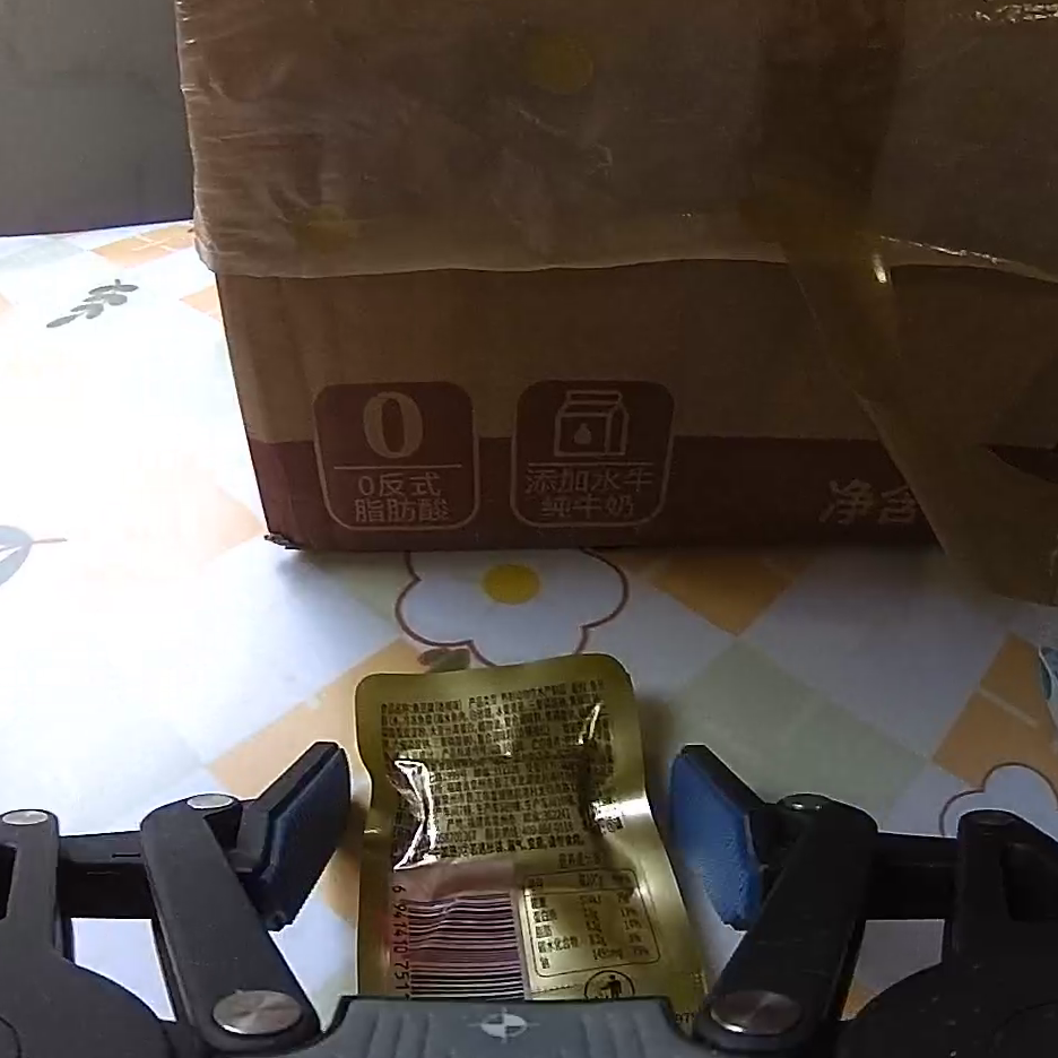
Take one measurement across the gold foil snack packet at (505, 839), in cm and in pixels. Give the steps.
Physical size ≈ 5.2 cm
Opposite edges: (365, 841), (659, 838)
Size in the image = √((659 - 365)² + (841 - 838)²) = 294 px
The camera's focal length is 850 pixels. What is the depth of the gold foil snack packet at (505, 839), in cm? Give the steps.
Distance = focal length × physical size / size in the image = 850 × 5.2 / 294 = 15.0 cm
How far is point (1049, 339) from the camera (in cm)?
16.6
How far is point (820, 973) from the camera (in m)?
0.065
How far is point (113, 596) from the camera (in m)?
0.201
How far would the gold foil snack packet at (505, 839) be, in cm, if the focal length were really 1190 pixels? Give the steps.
Distance = focal length × physical size / size in the image = 1190 × 5.2 / 294 = 21.0 cm
